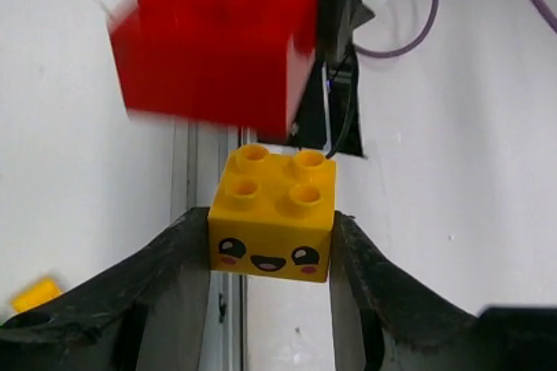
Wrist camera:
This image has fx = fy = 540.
If the yellow brick at (270,215) and the red lego at (213,44) were slid sideways until both sat on one line of sight from the camera, which would be hidden behind the other, the yellow brick at (270,215) or the red lego at (213,44)?
A: the red lego
B: the yellow brick
B
After a quarter turn clockwise of the image, which of the yellow brick at (270,215) or the red lego at (213,44) lies closer to the left edge?
A: the red lego
B: the yellow brick
B
